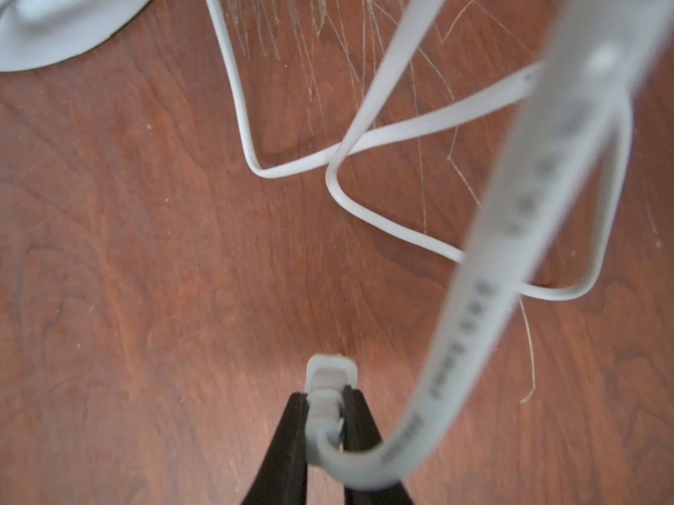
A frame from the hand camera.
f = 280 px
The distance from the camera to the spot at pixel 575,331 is 135mm.
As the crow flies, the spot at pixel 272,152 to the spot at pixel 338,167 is 34mm.
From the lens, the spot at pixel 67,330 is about 141mm away.
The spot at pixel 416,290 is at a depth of 138mm.
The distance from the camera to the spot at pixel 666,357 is 134mm.
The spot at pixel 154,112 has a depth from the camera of 144mm.
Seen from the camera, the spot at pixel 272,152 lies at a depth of 142mm.
